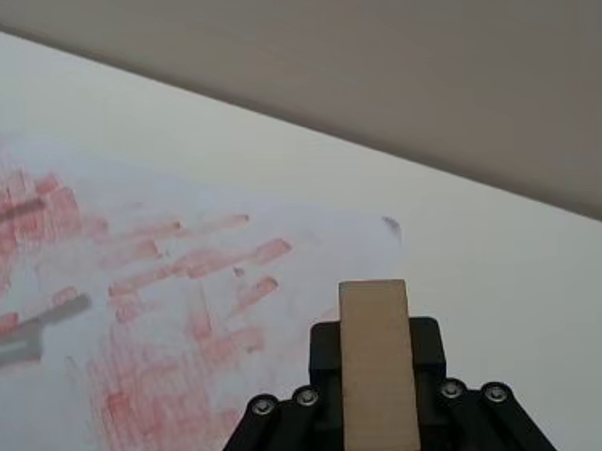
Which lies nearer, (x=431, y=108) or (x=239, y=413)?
(x=239, y=413)

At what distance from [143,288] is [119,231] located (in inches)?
1.78

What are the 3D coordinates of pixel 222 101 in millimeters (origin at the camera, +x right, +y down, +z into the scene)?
(-56, -90, 458)

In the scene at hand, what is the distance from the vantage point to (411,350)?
15.4 cm

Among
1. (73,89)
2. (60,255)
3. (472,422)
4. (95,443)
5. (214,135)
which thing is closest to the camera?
(472,422)

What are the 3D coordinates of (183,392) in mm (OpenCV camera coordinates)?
(-52, 75, 299)

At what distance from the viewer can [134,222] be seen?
37.3cm

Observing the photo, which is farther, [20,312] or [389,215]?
[389,215]

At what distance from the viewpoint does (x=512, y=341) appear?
31.3 cm

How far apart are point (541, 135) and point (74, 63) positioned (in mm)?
341

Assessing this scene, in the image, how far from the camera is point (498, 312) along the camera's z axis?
323 mm

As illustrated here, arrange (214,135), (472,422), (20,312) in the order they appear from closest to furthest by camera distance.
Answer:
(472,422), (20,312), (214,135)

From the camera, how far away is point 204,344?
1.039 feet

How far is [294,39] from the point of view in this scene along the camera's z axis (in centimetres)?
38.5

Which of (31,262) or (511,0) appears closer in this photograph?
(511,0)

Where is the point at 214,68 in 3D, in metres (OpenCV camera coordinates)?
(-0.060, -0.110, 0.441)

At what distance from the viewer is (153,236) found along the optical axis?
0.37 m

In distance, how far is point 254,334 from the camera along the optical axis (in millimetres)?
320

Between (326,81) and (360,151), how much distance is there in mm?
50

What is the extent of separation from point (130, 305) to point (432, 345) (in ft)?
0.70

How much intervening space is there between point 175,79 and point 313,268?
0.673ft

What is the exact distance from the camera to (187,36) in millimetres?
432

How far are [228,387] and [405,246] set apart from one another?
4.82 inches
